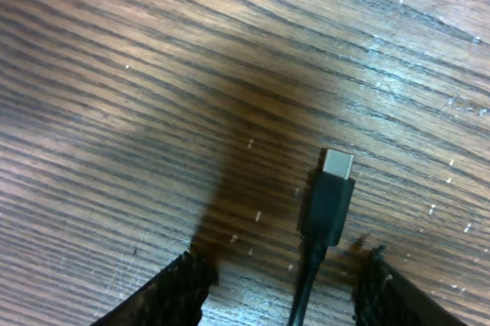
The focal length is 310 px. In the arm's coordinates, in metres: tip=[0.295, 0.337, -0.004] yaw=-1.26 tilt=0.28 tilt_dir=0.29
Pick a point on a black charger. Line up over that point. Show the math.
Black charger: at (324, 212)
Spot straight below the gripper: (285, 265)
Gap right in the picture ≈ 0.011 m
Gap up in the picture ≈ 0.018 m
Picture right, in the arm's axes = (cos(yaw), sin(yaw)) = (cos(-1.26), sin(-1.26)) = (0.306, -0.952)
Picture up, in the arm's axes = (-sin(yaw), cos(yaw)) = (0.952, 0.306)
Move = gap right · picture right + gap up · picture up = 0.011 · (0.306, -0.952) + 0.018 · (0.952, 0.306) = (0.021, -0.005) m
Goal = tip + move = (0.295, 0.337) + (0.021, -0.005) = (0.316, 0.332) m
Length of the move = √(0.021² + (-0.005)²) = 0.022 m
Lined up already (within 0.02 m)? 0.022 ≥ 0.02, so no
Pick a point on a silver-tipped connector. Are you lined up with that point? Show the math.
Silver-tipped connector: at (336, 169)
Spot straight below the gripper: (285, 265)
Gap right in the picture ≈ 0.014 m
Gap up in the picture ≈ 0.031 m
Picture right, in the arm's axes = (cos(yaw), sin(yaw)) = (cos(-1.26), sin(-1.26)) = (0.306, -0.952)
Picture up, in the arm's axes = (-sin(yaw), cos(yaw)) = (0.952, 0.306)
Move = gap right · picture right + gap up · picture up = 0.014 · (0.306, -0.952) + 0.031 · (0.952, 0.306) = (0.034, -0.004) m
Goal = tip + move = (0.295, 0.337) + (0.034, -0.004) = (0.329, 0.333) m
Length of the move = √(0.034² + (-0.004)²) = 0.034 m
Lined up (within 0.02 m)? 0.034 ≥ 0.02, so no
